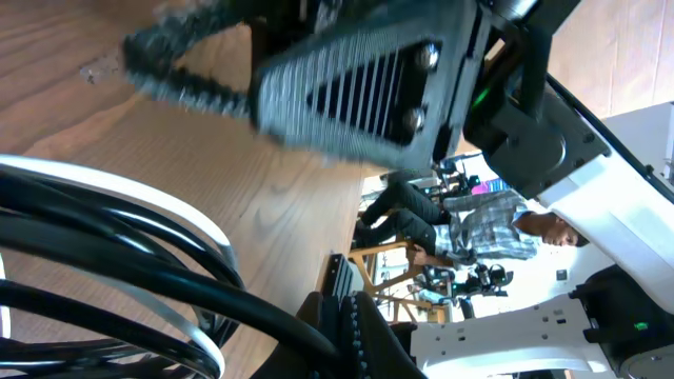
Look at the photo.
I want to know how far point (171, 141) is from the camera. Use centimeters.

Approximately 35.0cm.

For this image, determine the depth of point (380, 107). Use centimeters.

Approximately 11.3cm.

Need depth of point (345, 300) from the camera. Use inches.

Approximately 3.3in.

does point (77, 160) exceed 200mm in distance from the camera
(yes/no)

Yes.

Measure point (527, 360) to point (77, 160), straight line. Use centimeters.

Approximately 44.5cm.

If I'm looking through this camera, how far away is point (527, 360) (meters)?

Approximately 0.343m.

